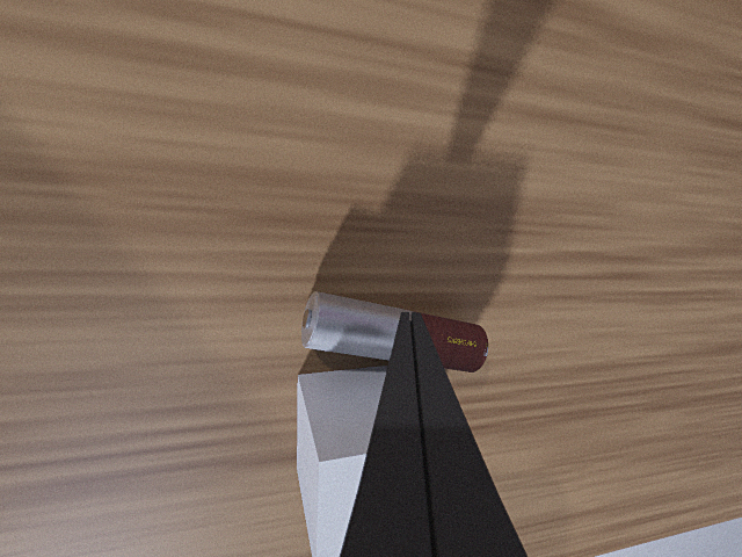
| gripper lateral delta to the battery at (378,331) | left: 9 millimeters |
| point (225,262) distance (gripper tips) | 60 millimeters |
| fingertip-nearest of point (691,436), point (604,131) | point (604,131) |
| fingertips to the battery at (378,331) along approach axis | 5 millimeters |
